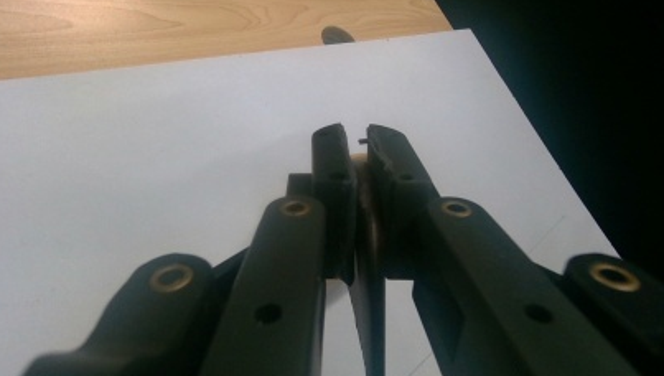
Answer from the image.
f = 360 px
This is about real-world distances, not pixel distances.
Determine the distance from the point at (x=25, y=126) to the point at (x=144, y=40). 123 millimeters
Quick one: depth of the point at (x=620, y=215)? 603 millimeters
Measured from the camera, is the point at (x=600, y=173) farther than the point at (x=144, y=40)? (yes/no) yes
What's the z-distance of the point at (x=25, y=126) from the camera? 213 millimeters
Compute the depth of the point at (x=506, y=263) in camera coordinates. 63 millimeters
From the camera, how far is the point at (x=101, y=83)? 246 millimeters
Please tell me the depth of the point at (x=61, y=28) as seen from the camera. 267 millimeters
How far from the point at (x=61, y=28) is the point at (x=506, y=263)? 338 millimeters
